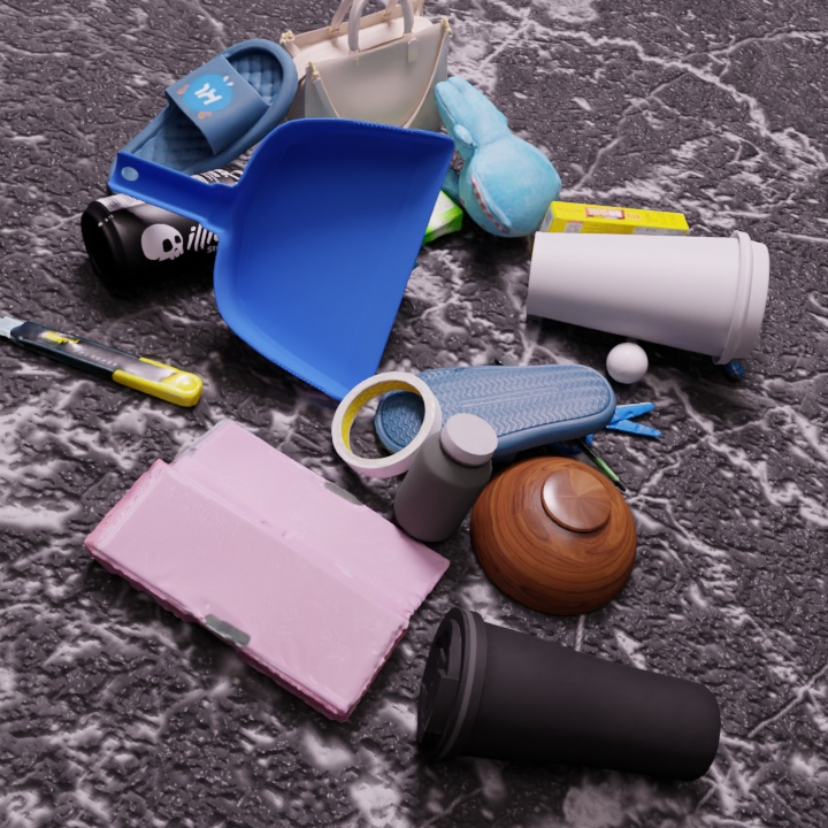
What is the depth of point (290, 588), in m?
0.784
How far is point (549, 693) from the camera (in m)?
0.719
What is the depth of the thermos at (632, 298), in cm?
103.9
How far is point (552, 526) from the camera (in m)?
0.851
